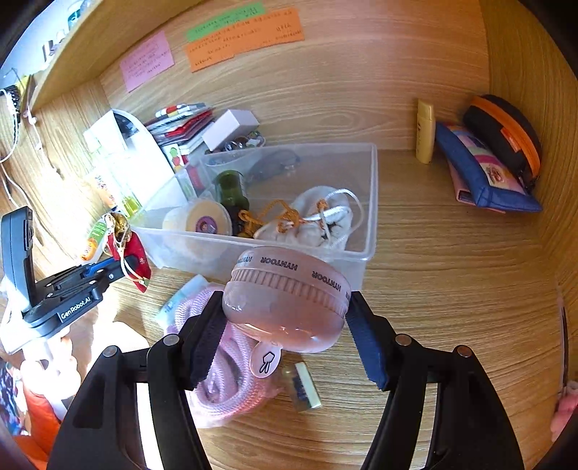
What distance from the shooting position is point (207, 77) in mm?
305

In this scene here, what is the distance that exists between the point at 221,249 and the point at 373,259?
0.141 meters

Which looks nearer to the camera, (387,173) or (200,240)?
(200,240)

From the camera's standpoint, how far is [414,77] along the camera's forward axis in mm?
236

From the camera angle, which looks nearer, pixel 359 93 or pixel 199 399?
pixel 199 399

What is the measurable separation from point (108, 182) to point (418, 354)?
487 mm

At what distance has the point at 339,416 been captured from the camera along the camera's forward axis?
4.62 inches

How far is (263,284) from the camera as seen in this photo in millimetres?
89

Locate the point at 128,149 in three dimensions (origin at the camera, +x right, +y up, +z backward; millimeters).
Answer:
(-275, 159, -297)

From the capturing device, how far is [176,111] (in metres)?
0.314

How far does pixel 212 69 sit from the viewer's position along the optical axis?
0.959ft

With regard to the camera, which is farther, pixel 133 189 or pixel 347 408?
pixel 133 189

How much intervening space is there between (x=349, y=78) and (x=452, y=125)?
0.584 feet

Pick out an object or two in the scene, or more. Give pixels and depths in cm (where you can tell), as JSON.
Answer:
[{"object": "white drawstring pouch", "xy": [311, 224], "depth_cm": 17.0}, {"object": "clear plastic bin", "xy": [369, 250]}, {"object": "lidded round tub", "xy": [206, 221], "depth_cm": 22.4}, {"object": "small rectangular bottle", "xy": [302, 387], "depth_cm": 12.0}, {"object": "round pink case", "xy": [289, 304], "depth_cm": 8.4}, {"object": "coiled pink rope", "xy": [224, 376]}]

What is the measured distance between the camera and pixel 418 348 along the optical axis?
64 mm

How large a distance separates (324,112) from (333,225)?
0.257 m

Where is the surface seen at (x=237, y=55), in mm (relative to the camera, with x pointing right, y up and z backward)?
(-80, 307, -270)

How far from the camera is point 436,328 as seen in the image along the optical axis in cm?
14.1
